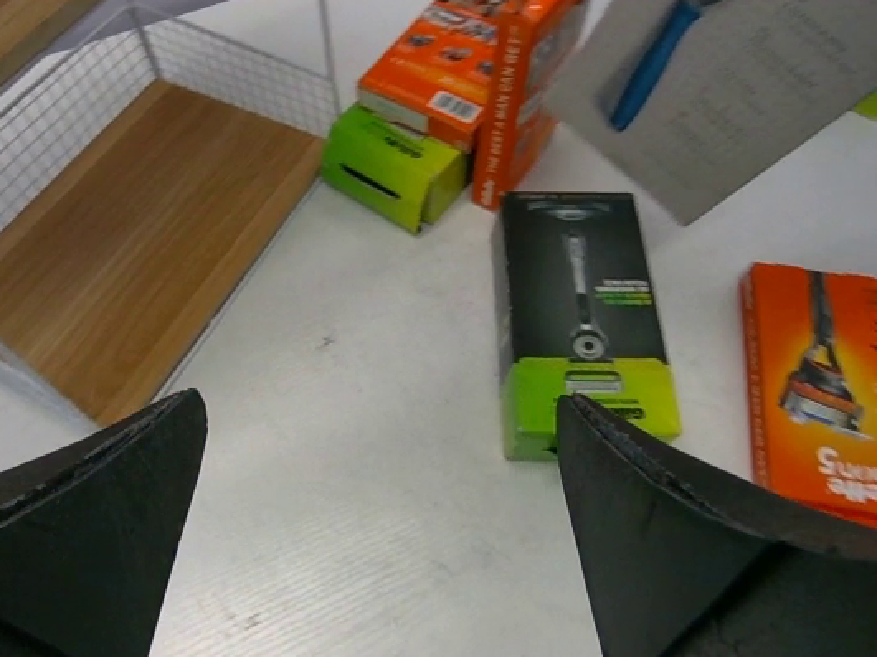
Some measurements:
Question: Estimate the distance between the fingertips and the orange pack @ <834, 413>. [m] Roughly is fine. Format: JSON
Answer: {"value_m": 0.38}

